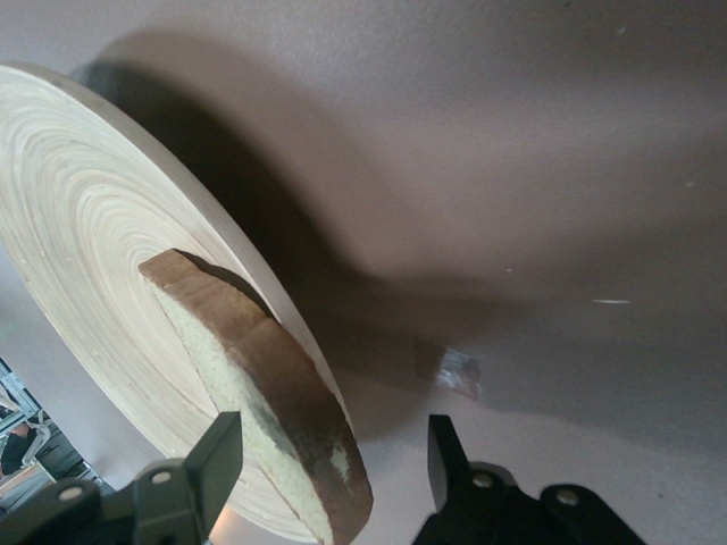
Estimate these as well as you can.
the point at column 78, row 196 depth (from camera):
24.6 centimeters
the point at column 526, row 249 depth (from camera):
13.1 centimeters
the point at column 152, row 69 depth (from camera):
18.7 centimeters
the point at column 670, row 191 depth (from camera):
10.3 centimeters
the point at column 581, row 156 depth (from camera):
11.0 centimeters
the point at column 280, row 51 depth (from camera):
14.5 centimeters
